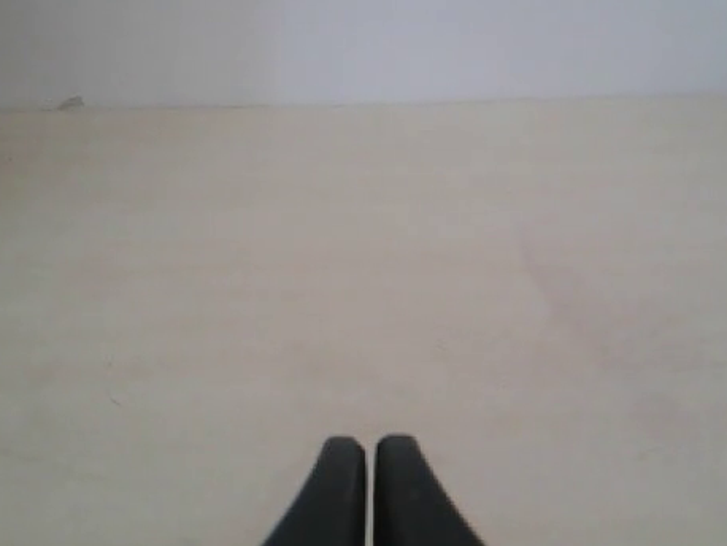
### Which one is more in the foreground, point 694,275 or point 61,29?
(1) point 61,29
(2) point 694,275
(2) point 694,275

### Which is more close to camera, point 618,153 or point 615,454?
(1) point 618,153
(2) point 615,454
(2) point 615,454

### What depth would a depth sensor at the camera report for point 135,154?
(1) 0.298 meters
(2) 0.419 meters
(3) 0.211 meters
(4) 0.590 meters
(4) 0.590 meters

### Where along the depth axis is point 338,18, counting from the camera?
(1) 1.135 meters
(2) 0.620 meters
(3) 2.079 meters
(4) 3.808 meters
(2) 0.620 meters

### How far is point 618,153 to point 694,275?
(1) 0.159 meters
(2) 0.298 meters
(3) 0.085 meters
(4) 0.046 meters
(1) 0.159 meters

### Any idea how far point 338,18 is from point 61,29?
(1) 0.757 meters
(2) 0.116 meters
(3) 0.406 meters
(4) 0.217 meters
(4) 0.217 meters

